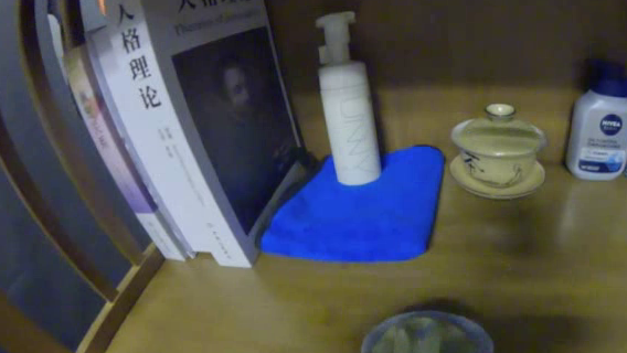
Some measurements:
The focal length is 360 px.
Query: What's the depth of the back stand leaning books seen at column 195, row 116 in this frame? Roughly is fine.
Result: 23 centimeters
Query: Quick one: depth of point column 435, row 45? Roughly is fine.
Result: 29 centimeters
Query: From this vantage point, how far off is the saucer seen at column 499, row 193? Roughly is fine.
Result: 26 centimeters
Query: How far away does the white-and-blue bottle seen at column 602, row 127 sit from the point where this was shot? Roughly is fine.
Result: 23 centimeters
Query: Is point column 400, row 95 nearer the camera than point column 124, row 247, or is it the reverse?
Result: point column 124, row 247
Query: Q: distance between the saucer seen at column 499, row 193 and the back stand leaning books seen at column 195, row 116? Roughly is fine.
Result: 24 centimeters
